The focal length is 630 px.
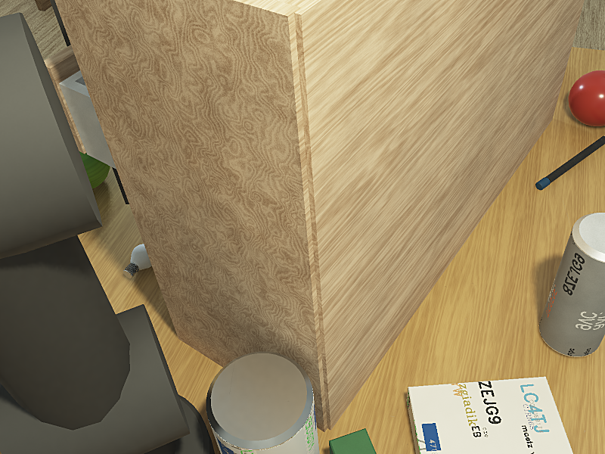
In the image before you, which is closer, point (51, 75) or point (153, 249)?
point (51, 75)

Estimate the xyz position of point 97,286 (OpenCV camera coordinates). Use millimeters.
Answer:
(-109, 32, 336)

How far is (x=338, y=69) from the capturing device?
0.302 m

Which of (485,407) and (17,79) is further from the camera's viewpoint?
(485,407)

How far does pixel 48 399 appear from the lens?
0.343m

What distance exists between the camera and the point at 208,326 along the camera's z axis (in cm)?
53.2

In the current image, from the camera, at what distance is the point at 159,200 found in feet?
1.432

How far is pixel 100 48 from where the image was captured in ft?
1.177

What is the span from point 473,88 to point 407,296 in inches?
7.35

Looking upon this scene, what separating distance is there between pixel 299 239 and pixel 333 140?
0.212 feet

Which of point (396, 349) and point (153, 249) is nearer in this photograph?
point (153, 249)

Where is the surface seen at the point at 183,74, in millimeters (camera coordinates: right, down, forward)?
(-62, -79, 327)

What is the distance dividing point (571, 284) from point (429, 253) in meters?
0.120

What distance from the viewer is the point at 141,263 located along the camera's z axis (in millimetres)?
646

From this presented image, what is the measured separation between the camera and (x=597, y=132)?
76.9 centimetres

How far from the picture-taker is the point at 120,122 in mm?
399

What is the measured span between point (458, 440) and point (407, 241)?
0.518ft

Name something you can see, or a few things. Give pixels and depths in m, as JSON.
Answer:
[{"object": "bulb", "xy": [138, 261], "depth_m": 0.645}, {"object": "can", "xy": [578, 292], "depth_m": 0.499}]
